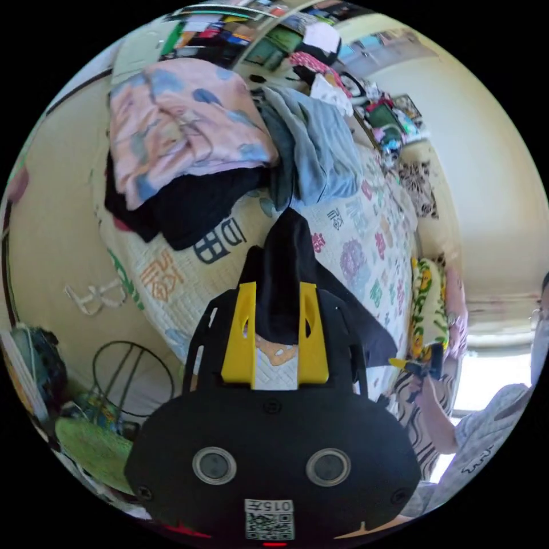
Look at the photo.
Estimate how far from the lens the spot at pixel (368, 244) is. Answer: 42.2 centimetres
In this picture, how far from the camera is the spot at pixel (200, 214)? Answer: 14.3 centimetres
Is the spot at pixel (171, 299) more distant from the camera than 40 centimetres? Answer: no
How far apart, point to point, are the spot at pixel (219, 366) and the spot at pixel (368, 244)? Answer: 48.7 centimetres
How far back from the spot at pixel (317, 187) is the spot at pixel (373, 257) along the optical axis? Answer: 25.7 centimetres
